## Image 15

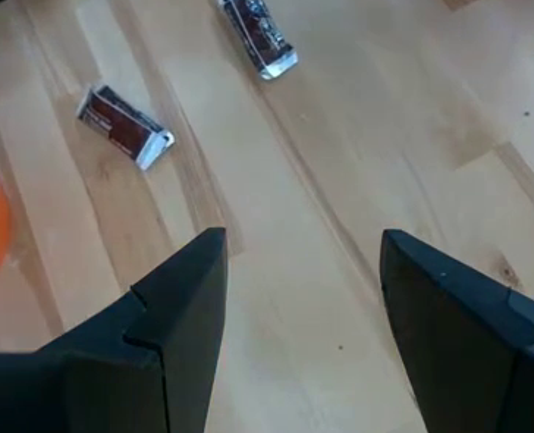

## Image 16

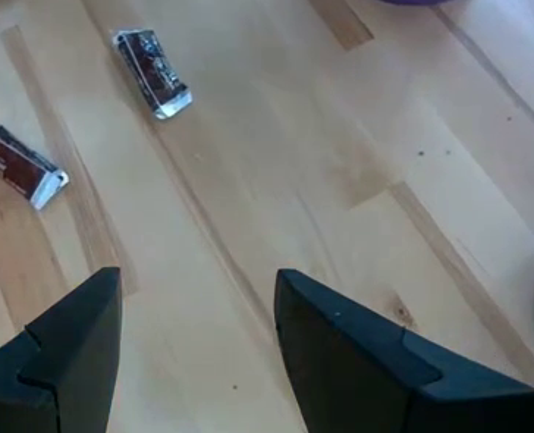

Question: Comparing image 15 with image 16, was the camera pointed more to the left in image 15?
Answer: Yes.

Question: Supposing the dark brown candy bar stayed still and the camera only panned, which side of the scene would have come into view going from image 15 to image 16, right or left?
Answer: Right.

